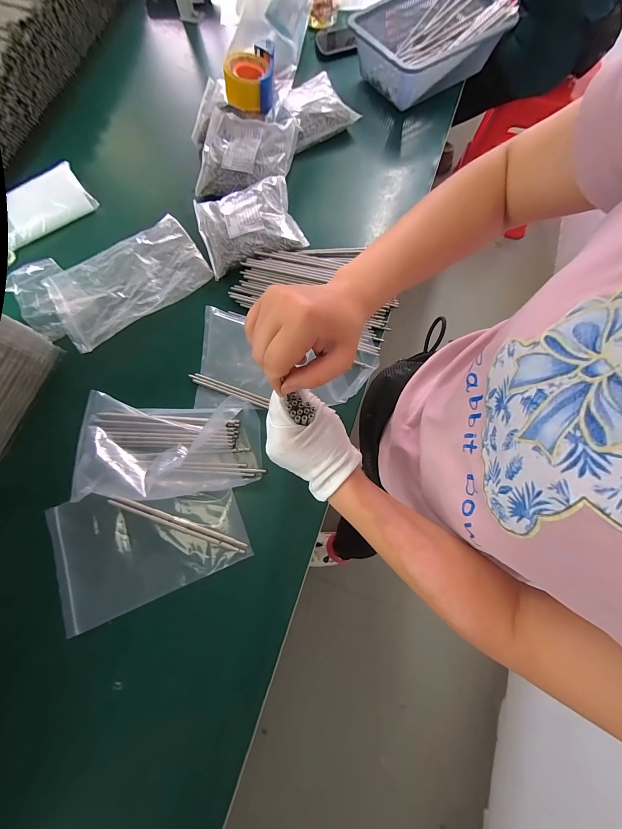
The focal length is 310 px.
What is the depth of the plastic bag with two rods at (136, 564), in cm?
48.6
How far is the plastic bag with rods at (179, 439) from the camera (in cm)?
51.2
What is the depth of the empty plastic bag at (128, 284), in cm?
61.5
